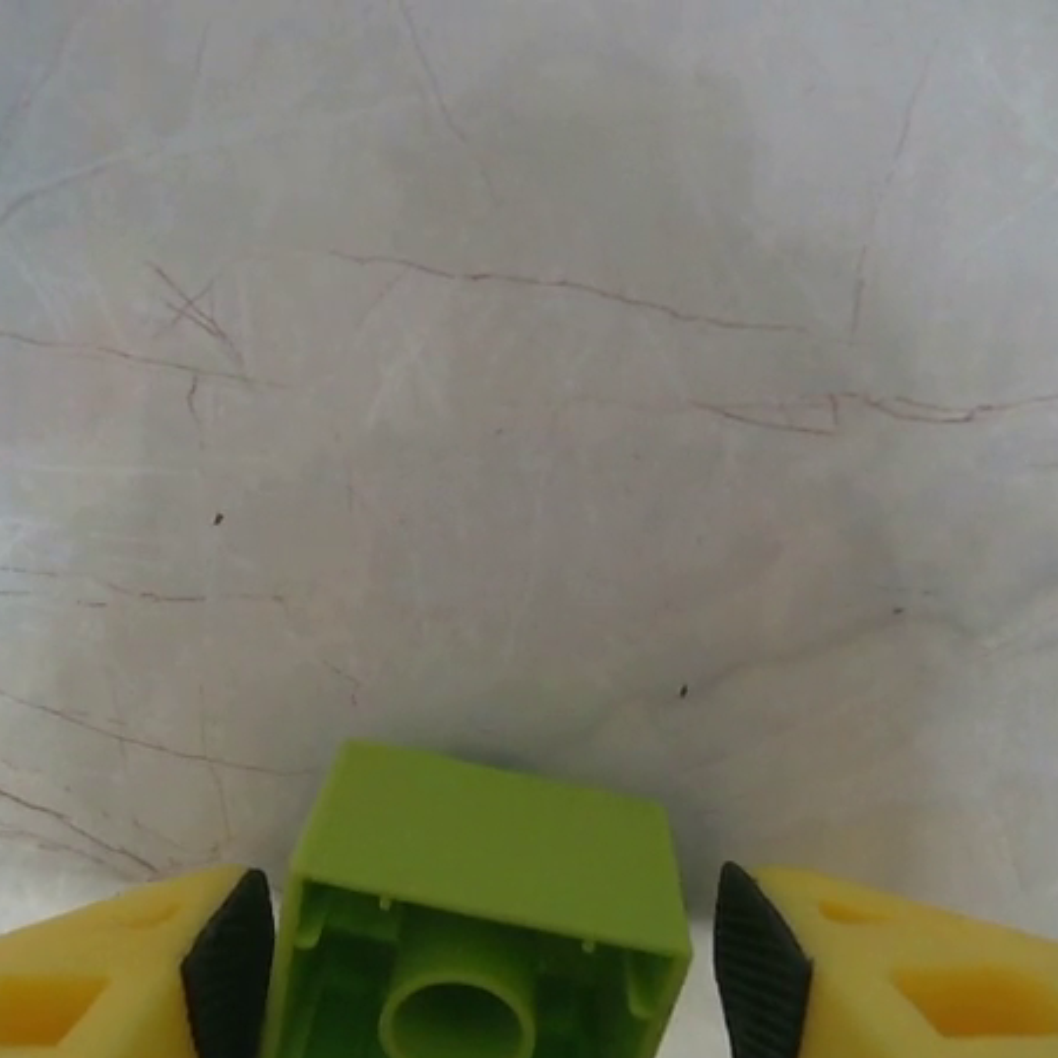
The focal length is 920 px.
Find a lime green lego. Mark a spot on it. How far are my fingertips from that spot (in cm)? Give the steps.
Where the fingertips would meet: at (494, 914), depth ≈ 9.3 cm
Lime green lego: at (477, 880), depth ≈ 7.1 cm
Forward = object depth - fingertip depth = 7.1 - 9.3 = -2.2 cm
Right of the fingertips ≈ -0.1 cm
Down from the fingertips ≈ -1.1 cm
Straight-line distance = √(forward² + right² + down²) = √((-2.2)² + (-0.1)² + (-1.1)²) = 2.5 cm
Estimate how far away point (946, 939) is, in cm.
7.1
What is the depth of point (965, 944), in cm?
7.0
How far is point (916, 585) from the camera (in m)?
0.083
